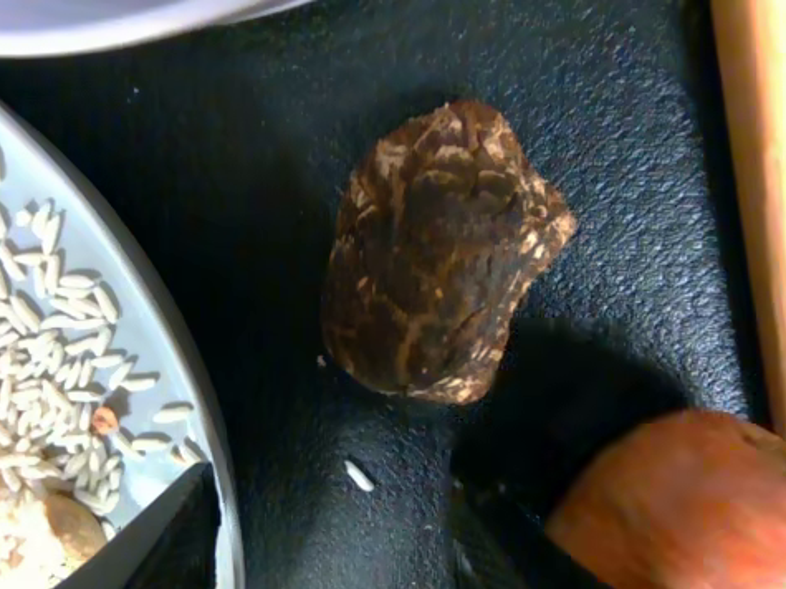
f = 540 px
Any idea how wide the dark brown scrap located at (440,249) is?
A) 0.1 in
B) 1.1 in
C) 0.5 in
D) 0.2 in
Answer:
B)
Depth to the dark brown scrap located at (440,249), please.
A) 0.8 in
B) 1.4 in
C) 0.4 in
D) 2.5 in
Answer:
D)
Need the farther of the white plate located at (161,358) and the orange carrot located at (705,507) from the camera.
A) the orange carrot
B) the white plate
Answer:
B)
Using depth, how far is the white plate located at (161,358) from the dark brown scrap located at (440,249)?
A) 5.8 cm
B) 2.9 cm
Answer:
A)
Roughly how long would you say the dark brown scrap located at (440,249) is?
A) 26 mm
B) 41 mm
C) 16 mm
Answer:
B)
